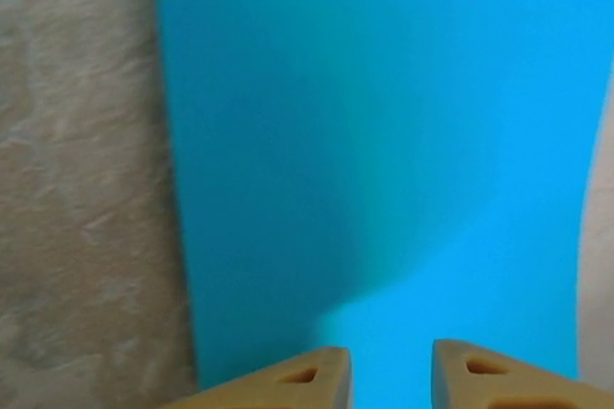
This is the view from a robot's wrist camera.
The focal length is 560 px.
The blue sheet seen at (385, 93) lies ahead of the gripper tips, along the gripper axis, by 1.1 cm.
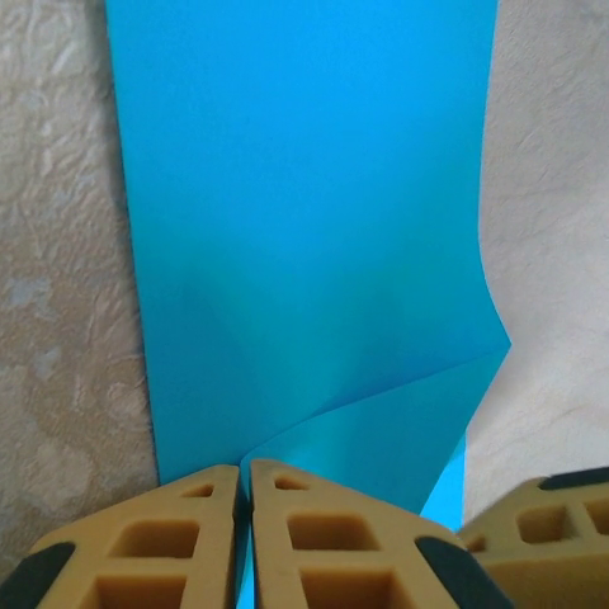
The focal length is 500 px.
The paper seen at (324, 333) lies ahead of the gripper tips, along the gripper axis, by 1.9 cm.
